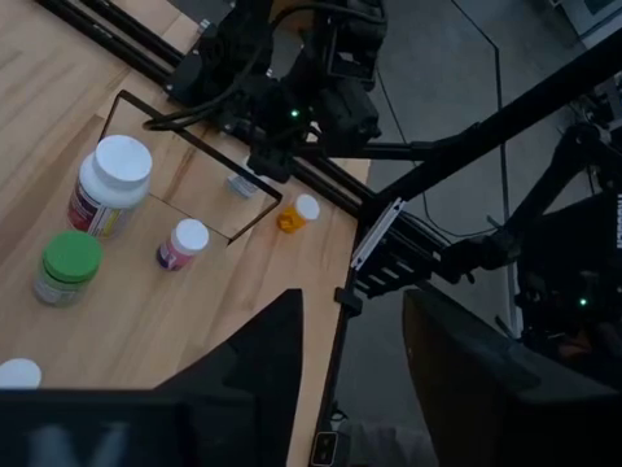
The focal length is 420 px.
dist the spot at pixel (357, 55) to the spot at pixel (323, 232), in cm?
Approx. 36.2 centimetres.
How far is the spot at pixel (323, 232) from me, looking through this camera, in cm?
Approx. 77.1 centimetres.
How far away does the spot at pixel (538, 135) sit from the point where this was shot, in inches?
Approx. 176.6 inches.
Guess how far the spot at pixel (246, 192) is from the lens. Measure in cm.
Approx. 68.8 centimetres.
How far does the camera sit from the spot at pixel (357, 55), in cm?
Approx. 46.8 centimetres.
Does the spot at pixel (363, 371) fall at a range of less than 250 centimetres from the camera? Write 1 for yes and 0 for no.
1
